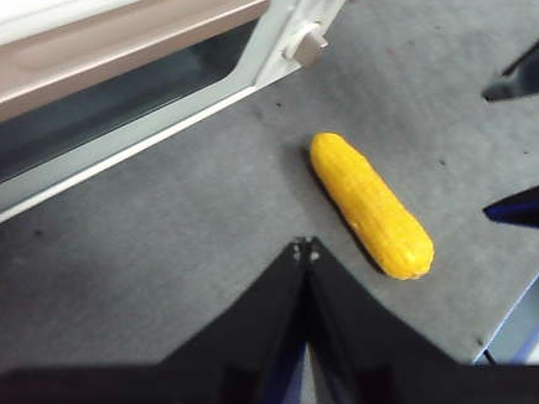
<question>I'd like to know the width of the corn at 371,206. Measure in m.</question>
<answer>0.044m</answer>
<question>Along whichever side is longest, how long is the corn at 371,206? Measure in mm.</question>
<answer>138mm</answer>
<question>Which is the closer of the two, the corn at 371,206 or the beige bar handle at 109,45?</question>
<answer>the beige bar handle</answer>
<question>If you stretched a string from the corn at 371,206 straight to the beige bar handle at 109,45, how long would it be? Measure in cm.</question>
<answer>26.1cm</answer>
